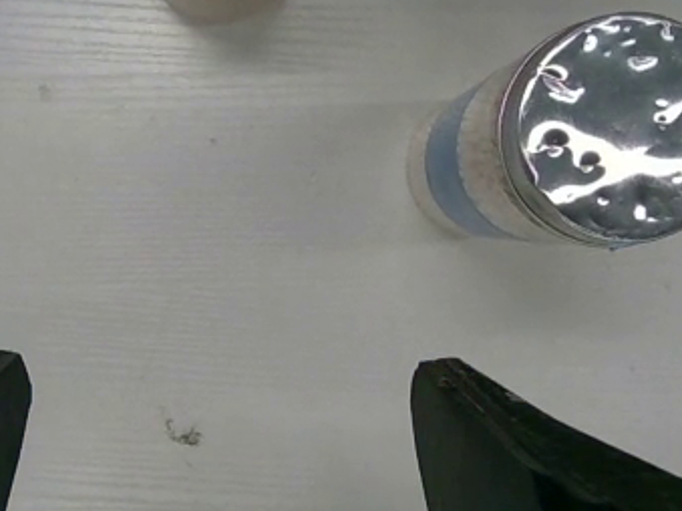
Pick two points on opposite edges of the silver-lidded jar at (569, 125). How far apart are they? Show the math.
Physical size: about 5.3 cm
Endpoints: (533, 53), (628, 244)
Size in the image = sqrt((628 - 533)^2 + (244 - 53)^2) = 213 px
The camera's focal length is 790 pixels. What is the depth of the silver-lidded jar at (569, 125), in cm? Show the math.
Distance from the camera = focal length * physical size / size in the image = 790 * 5.3 / 213 = 19.7 cm
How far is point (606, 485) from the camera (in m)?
0.083
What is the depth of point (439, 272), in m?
0.342
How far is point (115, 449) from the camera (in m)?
0.349
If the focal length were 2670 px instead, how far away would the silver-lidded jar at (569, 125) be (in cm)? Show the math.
Distance from the camera = focal length * physical size / size in the image = 2670 * 5.3 / 213 = 66.4 cm
